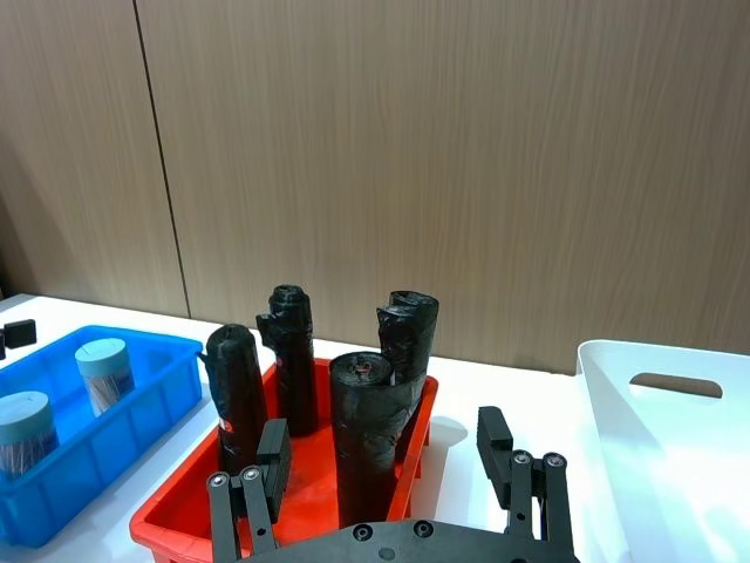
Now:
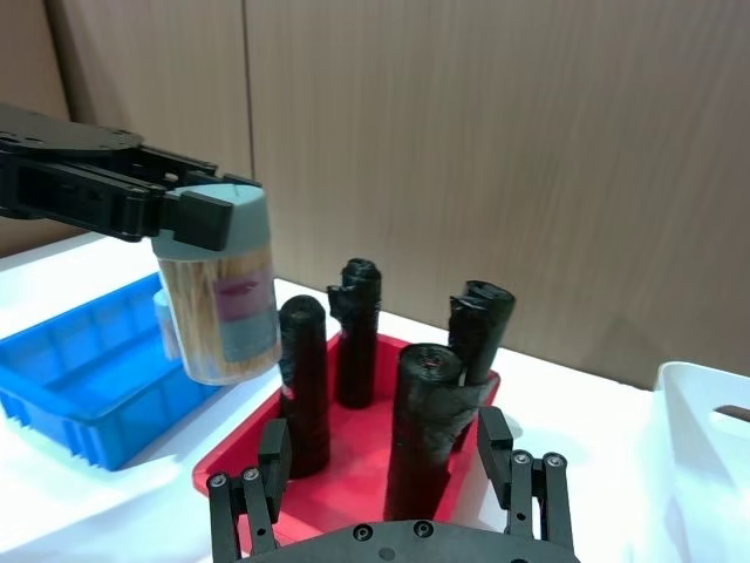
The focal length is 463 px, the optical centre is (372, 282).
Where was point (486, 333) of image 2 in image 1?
[416, 339]
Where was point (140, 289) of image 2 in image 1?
[58, 349]
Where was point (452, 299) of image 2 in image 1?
[379, 311]
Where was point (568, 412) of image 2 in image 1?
[508, 407]
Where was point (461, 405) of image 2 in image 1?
[395, 405]
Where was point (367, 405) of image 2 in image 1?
[312, 432]
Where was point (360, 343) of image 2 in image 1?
[296, 368]
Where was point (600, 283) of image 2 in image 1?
[518, 281]
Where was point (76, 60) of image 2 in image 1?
out of view
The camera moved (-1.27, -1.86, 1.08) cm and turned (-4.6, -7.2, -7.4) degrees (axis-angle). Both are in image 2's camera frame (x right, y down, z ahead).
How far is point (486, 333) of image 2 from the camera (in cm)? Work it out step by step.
Match in image 1: (416, 339)
Lens distortion: small
With the camera's turn undone = (416, 339) rotated by (4.6, 7.2, 7.4) degrees = (470, 311)
Disparity in y = 311 − 333 = -22 px
Pixels from centre = 311 − 282 = 29 px
Depth = (focal length × move down − pixels from centre × move ahead) ÷ disparity = (463 × (-1.86) − 29 × 1.08) ÷ (-22) = (-861.18 − 31.32) ÷ (-22) = -892.5 ÷ (-22) = 40.6 cm
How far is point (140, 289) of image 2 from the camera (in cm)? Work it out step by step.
Match in image 1: (58, 349)
Lens distortion: small
With the camera's turn undone = (58, 349) rotated by (4.6, 7.2, 7.4) degrees = (135, 274)
Disparity in y = 274 − 289 = -15 px
Pixels from centre = 274 − 282 = -8 px
Depth = (focal length × move down − pixels from centre × move ahead) ÷ disparity = (463 × (-1.86) − (-8) × 1.08) ÷ (-15) = (-861.18 − (-8.64)) ÷ (-15) = -852.54 ÷ (-15) = 56.8 cm
